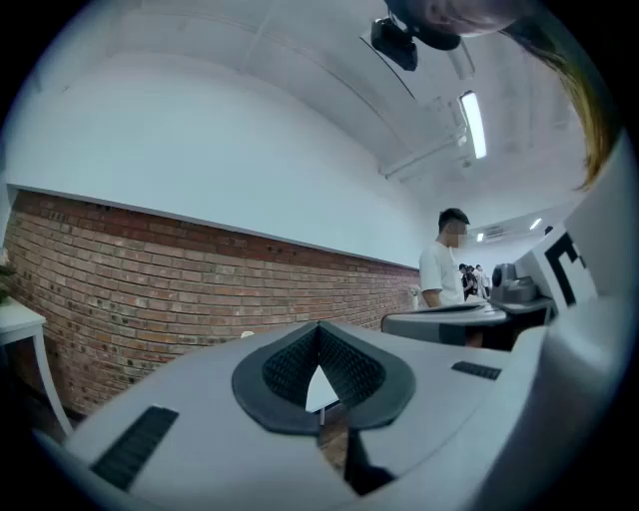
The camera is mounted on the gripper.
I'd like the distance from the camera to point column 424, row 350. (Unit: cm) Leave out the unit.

6.0

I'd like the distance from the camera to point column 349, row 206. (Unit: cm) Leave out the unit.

139.5

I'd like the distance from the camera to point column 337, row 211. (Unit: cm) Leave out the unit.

126.8

